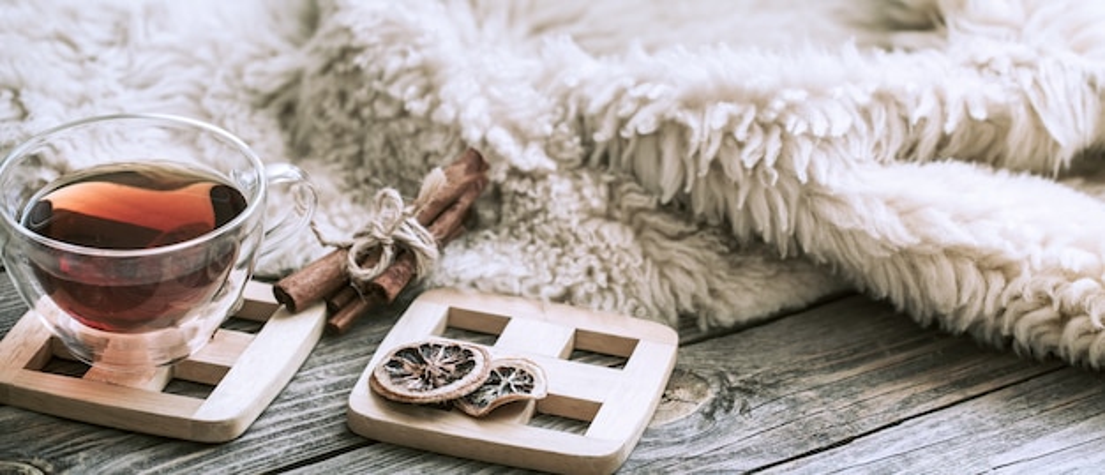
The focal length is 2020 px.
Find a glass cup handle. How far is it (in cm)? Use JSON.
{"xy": [297, 209], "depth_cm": 64.8}
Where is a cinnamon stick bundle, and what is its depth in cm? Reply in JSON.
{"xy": [403, 263], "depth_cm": 67.2}
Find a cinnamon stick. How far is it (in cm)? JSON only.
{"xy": [336, 260], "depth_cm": 66.5}
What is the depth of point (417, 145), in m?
0.716
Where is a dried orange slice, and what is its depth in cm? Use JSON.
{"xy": [431, 371], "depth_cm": 61.9}
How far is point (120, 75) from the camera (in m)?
0.743
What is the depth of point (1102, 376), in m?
0.658
